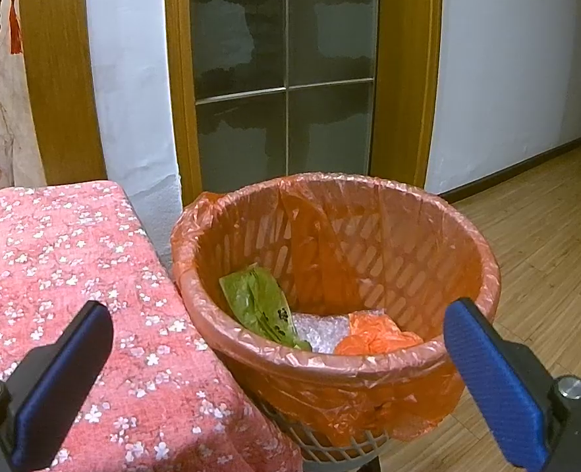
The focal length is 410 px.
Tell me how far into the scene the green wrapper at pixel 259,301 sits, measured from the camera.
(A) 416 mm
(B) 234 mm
A

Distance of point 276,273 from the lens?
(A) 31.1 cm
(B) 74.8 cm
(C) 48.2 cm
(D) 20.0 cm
C

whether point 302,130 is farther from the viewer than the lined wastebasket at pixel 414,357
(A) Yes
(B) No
A

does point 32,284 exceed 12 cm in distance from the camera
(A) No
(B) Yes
B

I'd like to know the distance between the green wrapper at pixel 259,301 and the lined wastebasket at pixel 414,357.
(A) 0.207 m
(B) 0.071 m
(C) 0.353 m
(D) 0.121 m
A

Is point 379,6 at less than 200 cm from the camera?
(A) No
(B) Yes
B

